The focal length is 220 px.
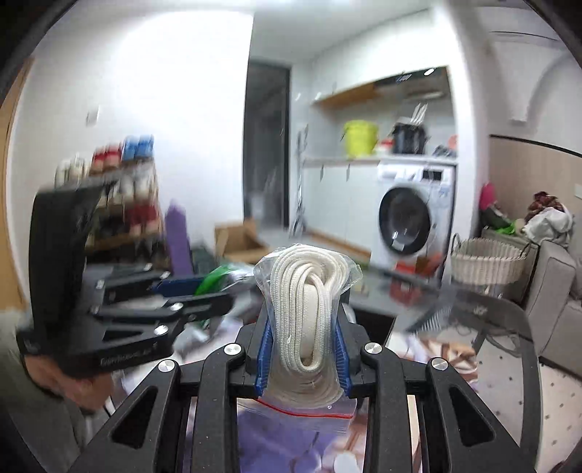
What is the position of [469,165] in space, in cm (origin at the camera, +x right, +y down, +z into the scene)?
(98.5, -51.0, 96.2)

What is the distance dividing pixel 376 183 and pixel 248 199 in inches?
56.39

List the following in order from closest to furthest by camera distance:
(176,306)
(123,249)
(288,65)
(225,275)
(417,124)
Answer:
(176,306), (225,275), (123,249), (417,124), (288,65)

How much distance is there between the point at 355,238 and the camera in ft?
6.532

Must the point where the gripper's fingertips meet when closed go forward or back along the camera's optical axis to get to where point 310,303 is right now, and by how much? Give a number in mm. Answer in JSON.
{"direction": "back", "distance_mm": 26}

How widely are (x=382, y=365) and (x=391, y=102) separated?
8.222ft

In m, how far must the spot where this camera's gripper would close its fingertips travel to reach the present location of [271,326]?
0.030

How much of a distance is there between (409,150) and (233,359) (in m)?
1.700

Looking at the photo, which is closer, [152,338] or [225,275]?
[152,338]

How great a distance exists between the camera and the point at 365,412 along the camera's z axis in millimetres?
201

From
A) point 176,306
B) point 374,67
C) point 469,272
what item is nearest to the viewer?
point 176,306

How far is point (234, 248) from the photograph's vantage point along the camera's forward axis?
1573mm

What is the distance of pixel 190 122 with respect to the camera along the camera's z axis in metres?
1.241

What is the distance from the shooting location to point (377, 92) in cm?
172.4

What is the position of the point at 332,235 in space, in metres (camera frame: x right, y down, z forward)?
(0.311, -0.170, 2.271)

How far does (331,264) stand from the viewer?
11.8cm

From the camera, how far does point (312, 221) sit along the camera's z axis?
99.96 inches

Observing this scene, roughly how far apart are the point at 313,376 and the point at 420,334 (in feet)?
1.054

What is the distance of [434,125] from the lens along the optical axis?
4.946 ft

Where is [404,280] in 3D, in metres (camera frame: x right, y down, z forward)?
(0.300, 0.083, 0.604)

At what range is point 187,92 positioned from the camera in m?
1.142

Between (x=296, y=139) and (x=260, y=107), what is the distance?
0.580 meters

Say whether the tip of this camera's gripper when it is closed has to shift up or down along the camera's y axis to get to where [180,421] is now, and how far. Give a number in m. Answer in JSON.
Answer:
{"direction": "down", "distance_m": 0.021}

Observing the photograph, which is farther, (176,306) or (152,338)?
(176,306)

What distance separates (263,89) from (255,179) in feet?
3.611

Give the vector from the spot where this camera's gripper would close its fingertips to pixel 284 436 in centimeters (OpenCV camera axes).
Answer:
(-1.9, 15.7, 4.6)

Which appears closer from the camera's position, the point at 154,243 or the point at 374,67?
the point at 154,243
